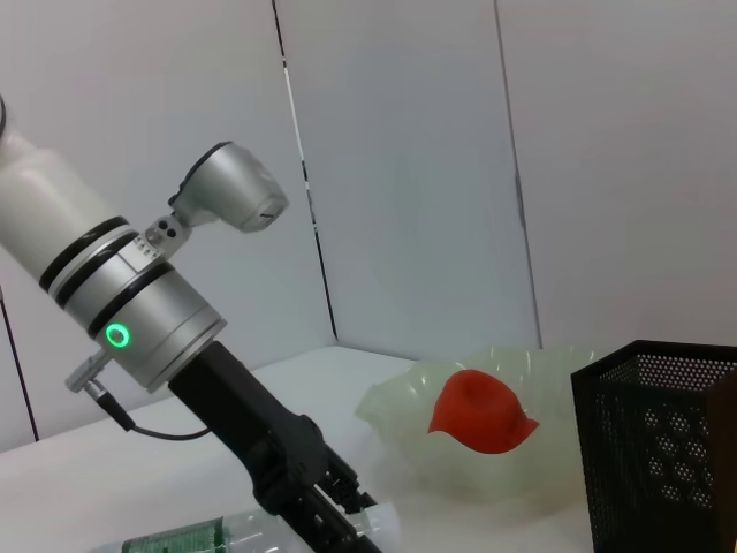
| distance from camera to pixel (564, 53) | 580 mm |
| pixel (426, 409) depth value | 583 mm |
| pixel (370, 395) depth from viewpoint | 572 mm |
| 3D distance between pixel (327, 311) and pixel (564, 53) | 522 mm |
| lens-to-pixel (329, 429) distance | 669 mm |
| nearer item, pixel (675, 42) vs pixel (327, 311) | pixel (675, 42) |
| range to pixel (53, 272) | 344 mm |
